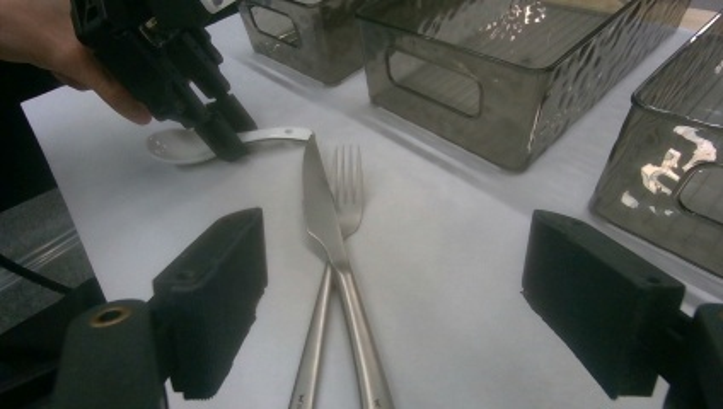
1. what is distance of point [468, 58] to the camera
The depth at point [468, 58] is 21.6 centimetres.
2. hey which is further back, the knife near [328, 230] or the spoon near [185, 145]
Comparing the spoon near [185, 145] and the knife near [328, 230], the more distant object is the spoon.
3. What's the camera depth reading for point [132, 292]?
The camera is separated from point [132, 292] by 22.8 centimetres.
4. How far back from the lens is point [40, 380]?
Along the camera's viewing axis, point [40, 380] is 25.4 centimetres out.
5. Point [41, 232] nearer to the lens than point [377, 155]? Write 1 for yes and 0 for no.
0
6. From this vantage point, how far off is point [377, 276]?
The depth of point [377, 276] is 21.2 centimetres.
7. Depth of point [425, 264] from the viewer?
Point [425, 264] is at a depth of 21.2 centimetres.
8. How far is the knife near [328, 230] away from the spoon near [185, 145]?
As the crow flies, the knife near [328, 230] to the spoon near [185, 145] is 15.8 centimetres.
